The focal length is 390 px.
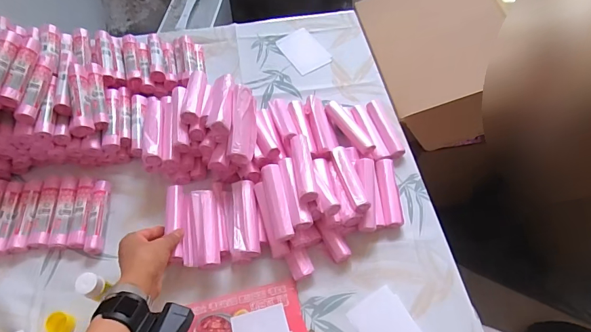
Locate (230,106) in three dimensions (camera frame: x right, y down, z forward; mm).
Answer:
(-106, -97, 625)

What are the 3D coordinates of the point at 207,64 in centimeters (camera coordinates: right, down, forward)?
(-19.4, -22.3, 84.4)

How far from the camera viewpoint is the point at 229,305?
0.578 meters

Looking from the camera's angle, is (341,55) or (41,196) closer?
(41,196)

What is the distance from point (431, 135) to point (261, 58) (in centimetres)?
39.4

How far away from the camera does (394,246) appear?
0.630 meters

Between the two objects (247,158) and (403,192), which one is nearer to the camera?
(247,158)

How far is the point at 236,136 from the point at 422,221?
344mm

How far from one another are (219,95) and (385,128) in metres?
0.306

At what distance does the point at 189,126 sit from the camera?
645mm

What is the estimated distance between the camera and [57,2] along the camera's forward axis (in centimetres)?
116.8

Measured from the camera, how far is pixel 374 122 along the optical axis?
28.60 inches

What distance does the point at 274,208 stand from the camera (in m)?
0.592

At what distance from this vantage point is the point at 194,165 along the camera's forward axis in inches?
26.09

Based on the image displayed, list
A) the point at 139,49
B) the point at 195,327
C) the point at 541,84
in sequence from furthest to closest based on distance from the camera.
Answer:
the point at 139,49, the point at 541,84, the point at 195,327

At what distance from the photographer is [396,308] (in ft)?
1.914

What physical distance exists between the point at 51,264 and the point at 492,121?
0.772 m

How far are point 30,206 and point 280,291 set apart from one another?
431mm

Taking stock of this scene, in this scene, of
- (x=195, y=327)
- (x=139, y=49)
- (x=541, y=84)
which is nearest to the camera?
(x=195, y=327)

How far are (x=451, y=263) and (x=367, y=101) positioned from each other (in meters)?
0.346

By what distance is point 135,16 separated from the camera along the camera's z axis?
1.604 m

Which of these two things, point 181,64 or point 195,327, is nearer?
point 195,327

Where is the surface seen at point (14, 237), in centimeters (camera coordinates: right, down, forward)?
(-44.1, 11.2, 60.5)
